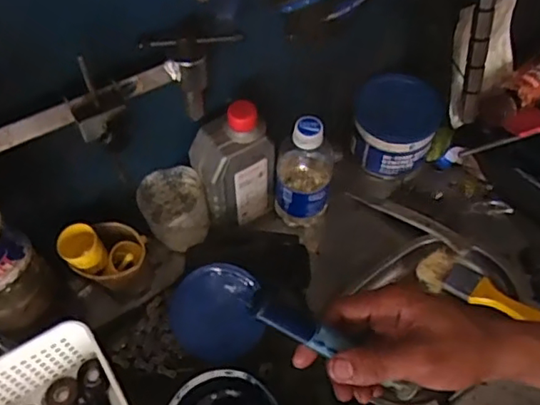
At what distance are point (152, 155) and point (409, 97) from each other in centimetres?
33.3

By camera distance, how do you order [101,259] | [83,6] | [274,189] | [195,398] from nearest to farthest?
[83,6] → [195,398] → [101,259] → [274,189]

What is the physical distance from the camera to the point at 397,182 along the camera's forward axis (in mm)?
726

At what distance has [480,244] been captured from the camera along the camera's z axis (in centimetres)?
65.2

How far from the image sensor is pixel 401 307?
40.3cm

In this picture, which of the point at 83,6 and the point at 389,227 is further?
the point at 389,227

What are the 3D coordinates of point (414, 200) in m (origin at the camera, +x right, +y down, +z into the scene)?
(0.172, -0.002, 0.688)

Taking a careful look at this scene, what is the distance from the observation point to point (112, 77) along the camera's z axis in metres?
0.495

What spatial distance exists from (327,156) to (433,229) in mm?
148

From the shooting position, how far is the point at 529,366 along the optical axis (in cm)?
40.4

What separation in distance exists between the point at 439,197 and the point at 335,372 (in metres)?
0.380

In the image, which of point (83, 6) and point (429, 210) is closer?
point (83, 6)

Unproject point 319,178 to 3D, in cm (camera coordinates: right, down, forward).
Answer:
(5.9, -2.8, 68.0)

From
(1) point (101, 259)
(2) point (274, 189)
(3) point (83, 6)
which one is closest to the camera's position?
(3) point (83, 6)

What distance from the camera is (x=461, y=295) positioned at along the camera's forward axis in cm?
62.0

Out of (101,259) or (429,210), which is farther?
(429,210)

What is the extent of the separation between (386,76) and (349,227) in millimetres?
187

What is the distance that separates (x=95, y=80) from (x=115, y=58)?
2.7 centimetres

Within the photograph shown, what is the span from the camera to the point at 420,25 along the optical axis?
25.62 inches

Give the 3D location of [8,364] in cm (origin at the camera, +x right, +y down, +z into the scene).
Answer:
(-24.0, 14.9, 52.6)

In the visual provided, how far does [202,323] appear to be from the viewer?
597mm

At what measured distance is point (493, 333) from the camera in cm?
39.7

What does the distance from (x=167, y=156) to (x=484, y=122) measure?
38.4cm
